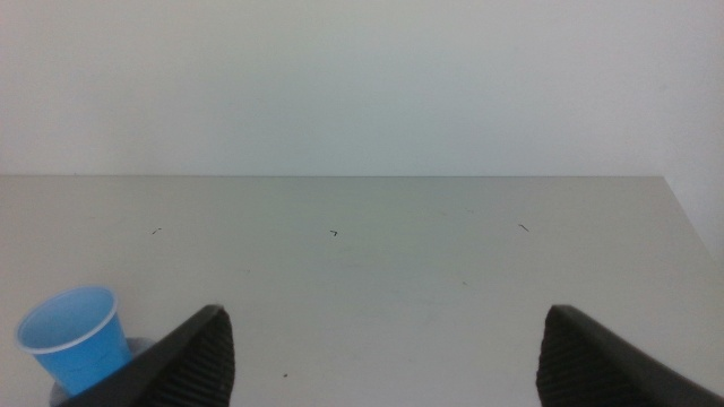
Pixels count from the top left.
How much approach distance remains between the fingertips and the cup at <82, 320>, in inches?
9.7 inches
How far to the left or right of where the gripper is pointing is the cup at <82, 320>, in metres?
0.229 metres to the left
